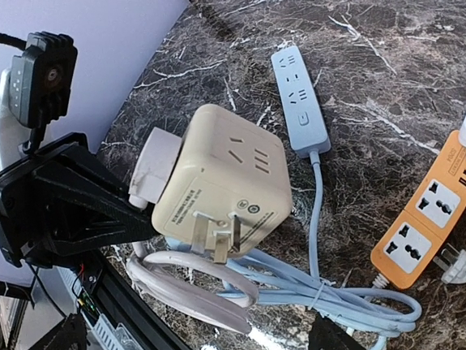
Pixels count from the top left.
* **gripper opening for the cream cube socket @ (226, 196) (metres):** 0.058
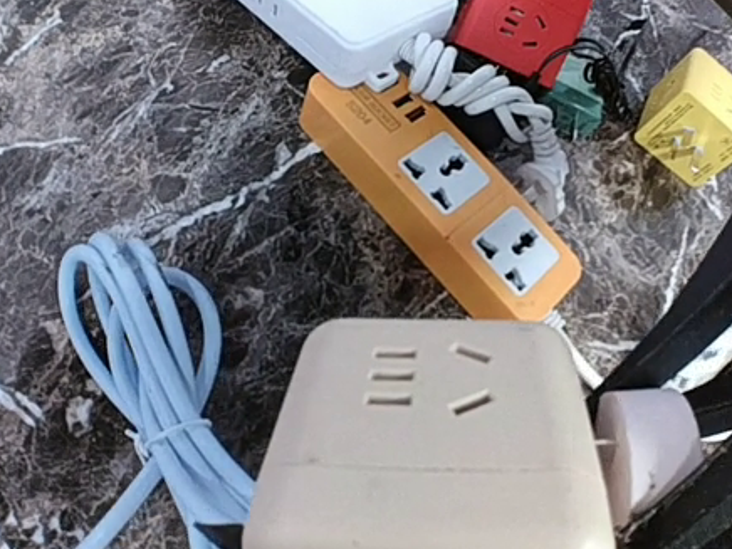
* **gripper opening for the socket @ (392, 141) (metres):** 0.055
